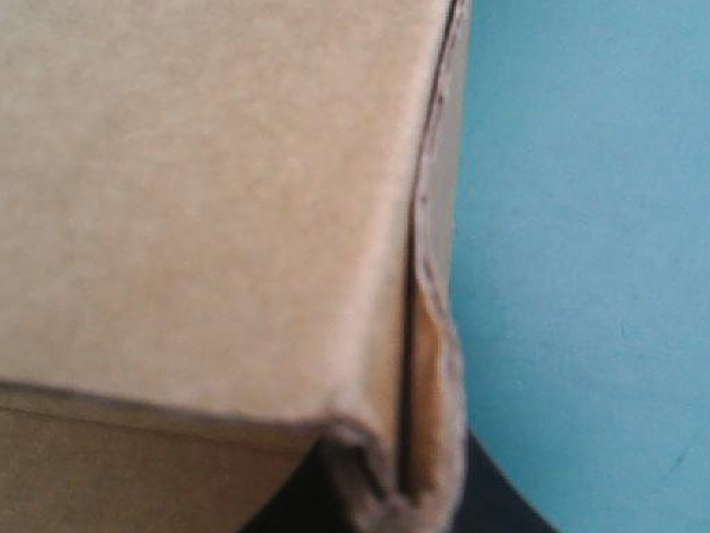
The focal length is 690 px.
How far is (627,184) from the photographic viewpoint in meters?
0.29

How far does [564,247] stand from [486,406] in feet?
0.25

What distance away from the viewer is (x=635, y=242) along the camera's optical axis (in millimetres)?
285

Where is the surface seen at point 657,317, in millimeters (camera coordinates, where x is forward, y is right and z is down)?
(279, 124, 21)

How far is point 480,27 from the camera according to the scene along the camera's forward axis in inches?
12.31

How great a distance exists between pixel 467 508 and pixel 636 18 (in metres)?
0.28

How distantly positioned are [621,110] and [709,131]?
0.04 meters

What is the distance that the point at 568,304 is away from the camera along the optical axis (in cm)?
28.7

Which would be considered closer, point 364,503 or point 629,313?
point 364,503

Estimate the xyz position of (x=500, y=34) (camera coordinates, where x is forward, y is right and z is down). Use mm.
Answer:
(311, 66, -106)

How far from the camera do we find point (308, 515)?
0.08 m

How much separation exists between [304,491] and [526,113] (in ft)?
0.82

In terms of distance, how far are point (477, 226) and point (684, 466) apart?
0.13 meters

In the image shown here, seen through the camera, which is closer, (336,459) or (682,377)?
(336,459)

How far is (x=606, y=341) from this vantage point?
0.28 m

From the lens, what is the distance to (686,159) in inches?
11.24

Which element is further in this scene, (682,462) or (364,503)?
(682,462)

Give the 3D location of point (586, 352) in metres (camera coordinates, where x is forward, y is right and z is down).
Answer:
(0.283, 0.096, 0.036)

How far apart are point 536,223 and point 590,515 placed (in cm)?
12.0

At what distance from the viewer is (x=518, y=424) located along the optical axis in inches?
11.18

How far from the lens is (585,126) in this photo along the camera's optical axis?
296mm
